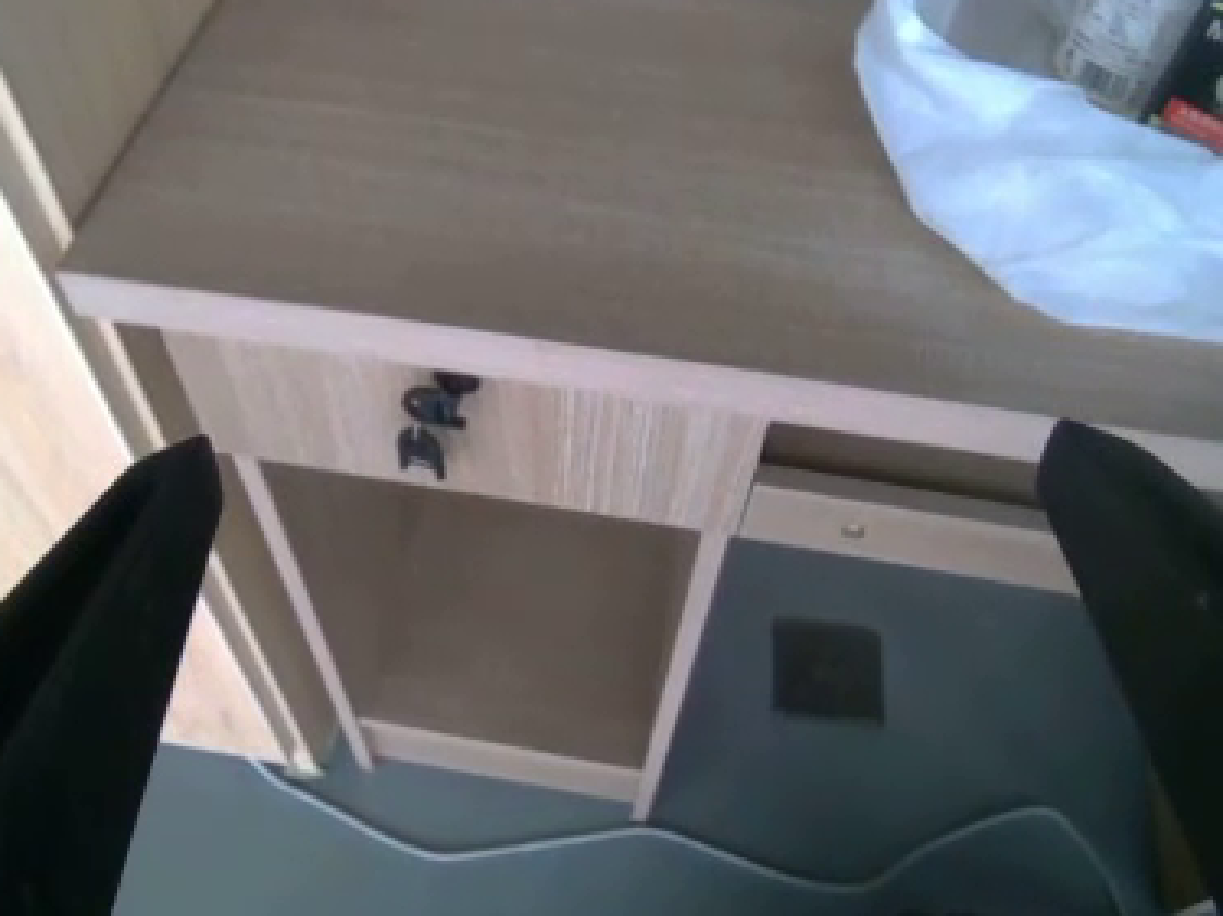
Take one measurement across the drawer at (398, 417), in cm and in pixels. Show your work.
True span ≈ 28.8 cm
Opposite edges: (183, 382), (749, 474)
Span in the image = √((749 - 183)² + (474 - 382)²) = 573 px
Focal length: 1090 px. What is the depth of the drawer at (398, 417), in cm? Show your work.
Distance from the camera = focal length · true span / span in the image = 1090 · 28.8 / 573 = 54.8 cm
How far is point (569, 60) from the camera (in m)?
0.56
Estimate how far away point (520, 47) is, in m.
0.56
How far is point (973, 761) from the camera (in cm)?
110.3
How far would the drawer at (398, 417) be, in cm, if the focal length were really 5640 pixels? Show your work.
Distance from the camera = focal length · true span / span in the image = 5640 · 28.8 / 573 = 283.5 cm
